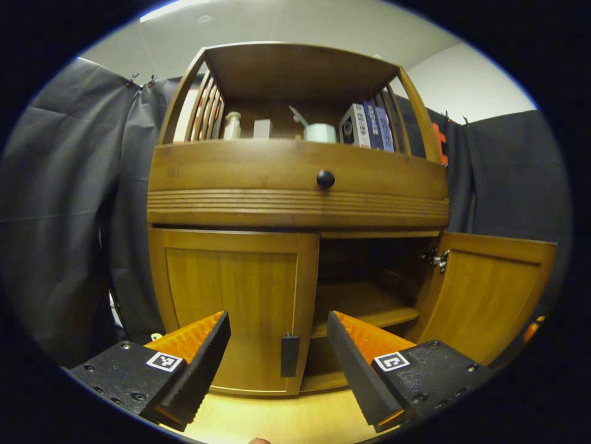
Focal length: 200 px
The picture puts the round dark knob at pixel [325, 179] at a depth of 9.6 inches.
The small pale block at pixel [263, 128] lies at roughly 19.1 inches from the camera.
Relative to the camera, the small pale bottle at pixel [233, 125] sits at a depth of 17.4 inches.
